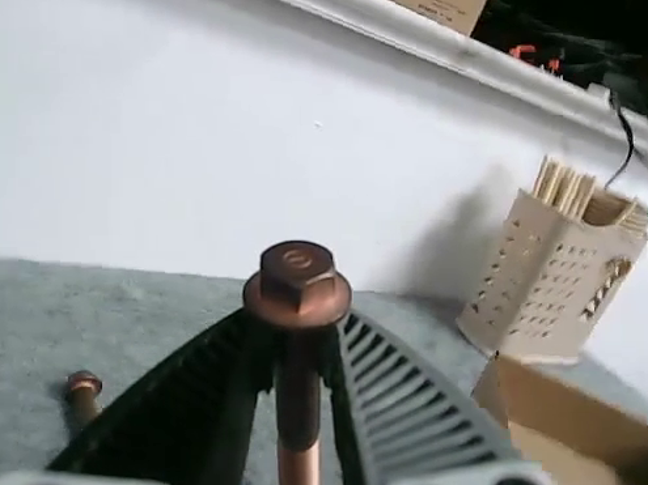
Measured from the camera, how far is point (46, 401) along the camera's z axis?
0.32 metres

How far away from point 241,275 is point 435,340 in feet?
0.65

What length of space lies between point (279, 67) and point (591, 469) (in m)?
0.39

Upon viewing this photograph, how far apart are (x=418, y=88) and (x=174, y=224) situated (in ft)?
0.81

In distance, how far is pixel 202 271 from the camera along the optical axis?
0.52 m

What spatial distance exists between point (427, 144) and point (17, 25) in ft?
1.18

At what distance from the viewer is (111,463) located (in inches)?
3.24

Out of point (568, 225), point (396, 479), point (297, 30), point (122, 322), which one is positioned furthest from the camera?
point (568, 225)

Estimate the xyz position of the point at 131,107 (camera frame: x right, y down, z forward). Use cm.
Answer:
(-14.1, -9.9, 42.6)

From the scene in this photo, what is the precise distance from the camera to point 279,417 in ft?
0.45

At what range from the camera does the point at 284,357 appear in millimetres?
122

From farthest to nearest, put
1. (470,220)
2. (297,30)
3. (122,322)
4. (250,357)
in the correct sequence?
(470,220) > (297,30) > (122,322) > (250,357)

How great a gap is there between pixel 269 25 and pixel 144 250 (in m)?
0.20

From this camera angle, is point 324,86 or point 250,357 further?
point 324,86

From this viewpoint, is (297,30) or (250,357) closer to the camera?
(250,357)

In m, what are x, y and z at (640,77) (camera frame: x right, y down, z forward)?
(0.359, -0.187, 0.675)

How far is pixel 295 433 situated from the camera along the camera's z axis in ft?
0.45

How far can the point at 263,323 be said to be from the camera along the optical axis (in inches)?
4.63

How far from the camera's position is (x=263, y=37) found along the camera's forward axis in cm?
44.6

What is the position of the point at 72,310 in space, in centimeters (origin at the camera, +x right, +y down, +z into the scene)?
(-17.2, 4.7, 40.4)

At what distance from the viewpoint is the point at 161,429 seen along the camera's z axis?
9.0 cm

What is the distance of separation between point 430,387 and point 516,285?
0.51 m

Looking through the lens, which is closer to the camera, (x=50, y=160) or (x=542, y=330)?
(x=50, y=160)
